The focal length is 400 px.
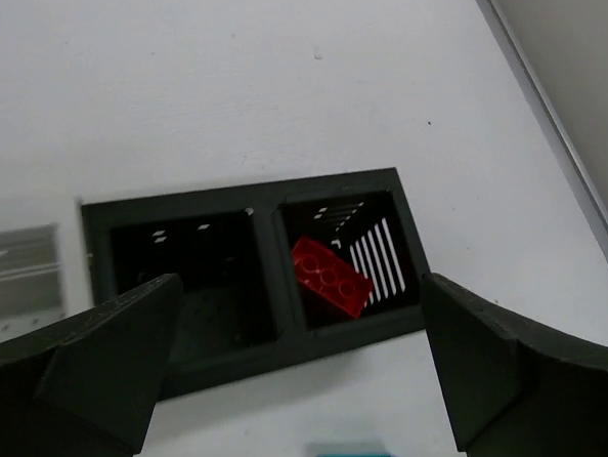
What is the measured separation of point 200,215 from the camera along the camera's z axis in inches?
8.80

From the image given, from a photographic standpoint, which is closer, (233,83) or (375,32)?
(233,83)

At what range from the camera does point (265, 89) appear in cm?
41.8

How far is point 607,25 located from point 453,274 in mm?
386

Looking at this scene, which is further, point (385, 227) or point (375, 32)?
point (375, 32)

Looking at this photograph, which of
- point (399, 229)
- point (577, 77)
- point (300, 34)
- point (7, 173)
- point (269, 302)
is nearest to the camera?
point (269, 302)

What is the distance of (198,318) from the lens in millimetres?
306

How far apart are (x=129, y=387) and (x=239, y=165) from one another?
29.2 centimetres

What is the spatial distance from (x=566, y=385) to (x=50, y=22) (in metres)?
0.481

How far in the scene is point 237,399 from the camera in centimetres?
31.4

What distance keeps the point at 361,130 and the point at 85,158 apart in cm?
26.7

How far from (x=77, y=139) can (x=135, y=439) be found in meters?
0.314

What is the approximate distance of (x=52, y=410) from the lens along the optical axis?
79 mm

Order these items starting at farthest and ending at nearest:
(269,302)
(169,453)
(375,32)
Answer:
(375,32) → (169,453) → (269,302)

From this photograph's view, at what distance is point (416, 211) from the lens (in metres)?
0.413

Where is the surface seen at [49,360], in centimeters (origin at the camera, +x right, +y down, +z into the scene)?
(-5.0, 2.6, 7.8)

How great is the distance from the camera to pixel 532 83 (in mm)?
548

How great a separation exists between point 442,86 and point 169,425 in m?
0.457

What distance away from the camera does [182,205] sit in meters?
0.222

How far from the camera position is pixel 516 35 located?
0.591m

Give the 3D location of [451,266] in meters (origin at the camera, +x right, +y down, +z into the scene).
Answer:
(0.150, 0.039, 0.401)

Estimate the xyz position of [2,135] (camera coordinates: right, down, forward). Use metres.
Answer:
(-0.251, -0.077, 0.339)

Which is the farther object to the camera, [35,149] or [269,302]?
[35,149]
